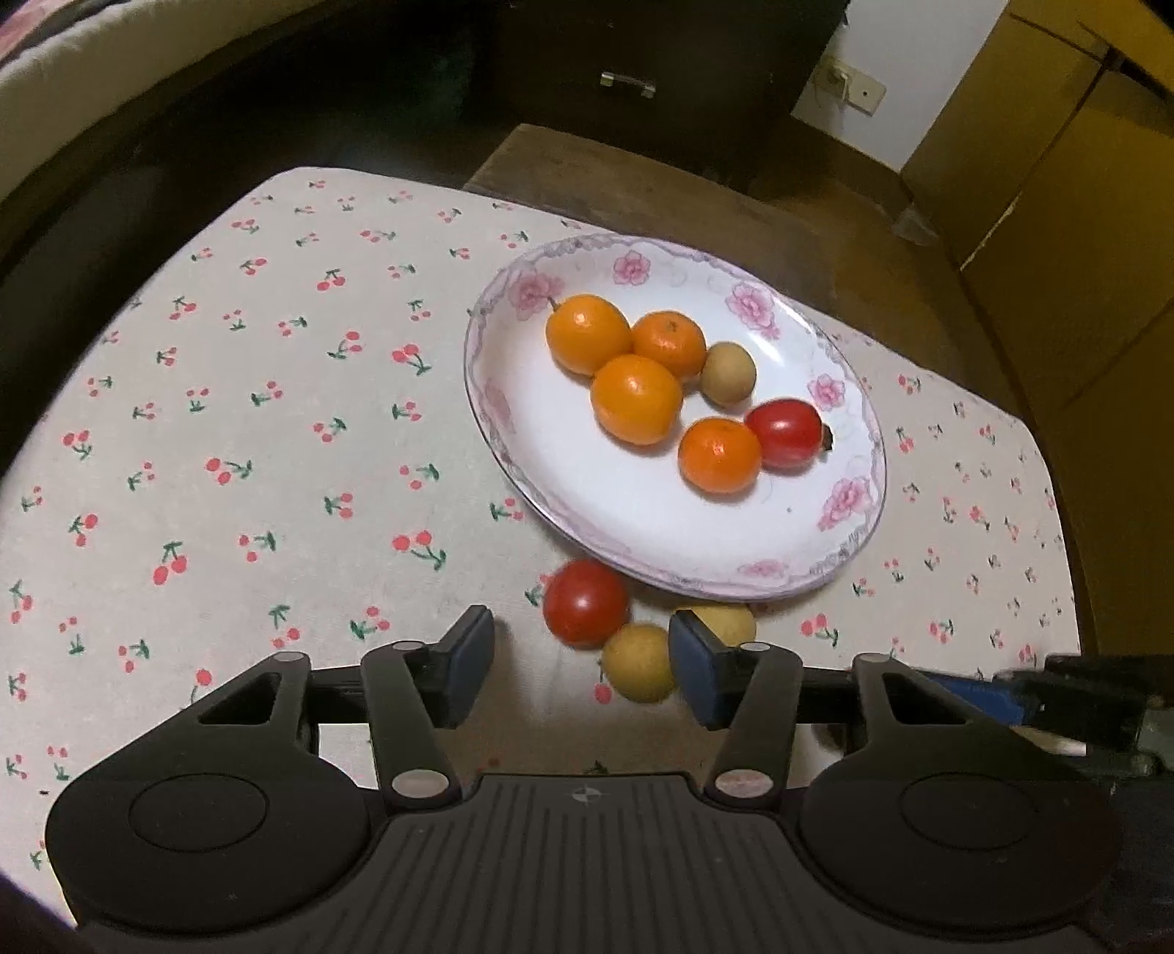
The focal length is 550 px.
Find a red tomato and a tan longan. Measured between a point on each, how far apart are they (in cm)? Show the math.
Red tomato: at (781, 432), depth ≈ 21.7 cm
Tan longan: at (728, 372), depth ≈ 23.2 cm
Gap across the image ≈ 3.4 cm
Depth gap = 23.2 - 21.7 = 1.5 cm
Total distance = √(gap across the image² + depth gap²) = √(3.4² + 1.5²) = 3.7 cm
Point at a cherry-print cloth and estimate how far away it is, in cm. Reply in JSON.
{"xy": [257, 439], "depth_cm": 18.5}
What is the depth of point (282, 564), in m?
0.17
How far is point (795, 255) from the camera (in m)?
0.38
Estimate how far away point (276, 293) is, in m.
0.22
